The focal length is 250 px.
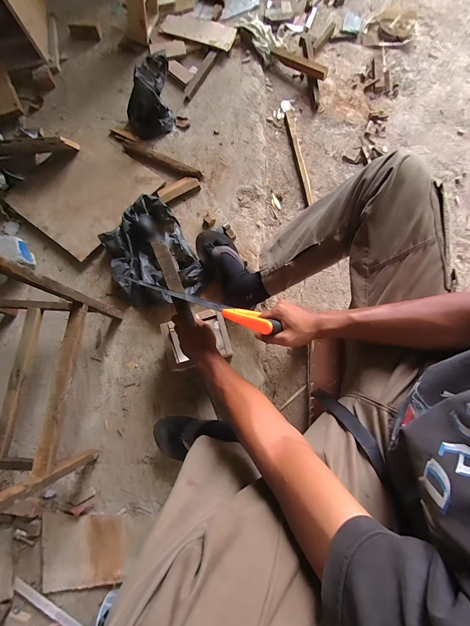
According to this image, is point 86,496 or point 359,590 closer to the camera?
point 359,590

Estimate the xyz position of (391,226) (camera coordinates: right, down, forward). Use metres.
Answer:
(0.268, -0.148, 0.433)

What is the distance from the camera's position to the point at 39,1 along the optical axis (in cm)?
95.0

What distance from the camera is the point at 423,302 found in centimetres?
38.0

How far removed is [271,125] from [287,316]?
84.4 centimetres

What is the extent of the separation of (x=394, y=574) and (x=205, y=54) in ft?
4.529

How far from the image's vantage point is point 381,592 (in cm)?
16.7

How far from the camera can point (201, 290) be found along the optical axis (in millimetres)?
749

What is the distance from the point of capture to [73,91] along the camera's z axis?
3.054 ft

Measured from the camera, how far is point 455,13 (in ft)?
3.375

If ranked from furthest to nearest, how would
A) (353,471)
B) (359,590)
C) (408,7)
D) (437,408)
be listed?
1. (408,7)
2. (353,471)
3. (437,408)
4. (359,590)

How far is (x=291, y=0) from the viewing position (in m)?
1.019

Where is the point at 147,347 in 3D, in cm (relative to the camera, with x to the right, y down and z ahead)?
(-25.5, 10.0, 73.4)

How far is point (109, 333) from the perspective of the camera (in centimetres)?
74.7

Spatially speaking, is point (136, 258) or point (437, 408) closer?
point (437, 408)

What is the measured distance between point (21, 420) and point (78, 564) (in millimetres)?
390

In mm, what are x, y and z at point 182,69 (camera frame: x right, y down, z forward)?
(-186, -868, 898)

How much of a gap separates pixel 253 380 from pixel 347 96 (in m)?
1.100

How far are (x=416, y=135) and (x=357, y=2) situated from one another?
65.5cm

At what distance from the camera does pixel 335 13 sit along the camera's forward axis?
1002 millimetres

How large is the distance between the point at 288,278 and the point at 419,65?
1.128 metres

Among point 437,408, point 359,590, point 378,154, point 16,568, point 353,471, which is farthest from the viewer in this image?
point 378,154
